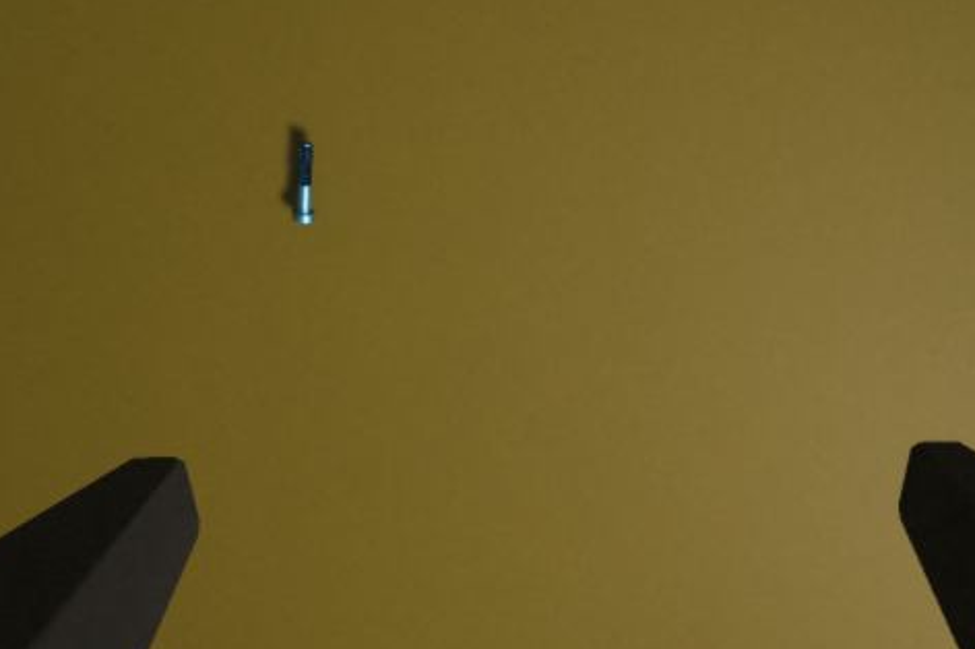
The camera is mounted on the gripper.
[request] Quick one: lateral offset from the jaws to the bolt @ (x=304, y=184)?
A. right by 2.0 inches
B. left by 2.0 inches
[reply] B.
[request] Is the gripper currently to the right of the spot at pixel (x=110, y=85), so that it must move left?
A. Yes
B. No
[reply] A.
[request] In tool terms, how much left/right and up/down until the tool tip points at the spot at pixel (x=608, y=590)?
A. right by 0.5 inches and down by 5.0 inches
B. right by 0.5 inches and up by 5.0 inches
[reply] A.
